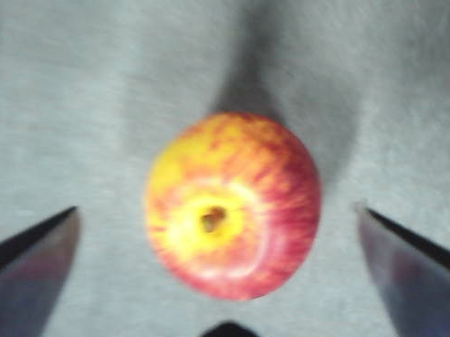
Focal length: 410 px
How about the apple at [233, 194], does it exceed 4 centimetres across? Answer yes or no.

yes

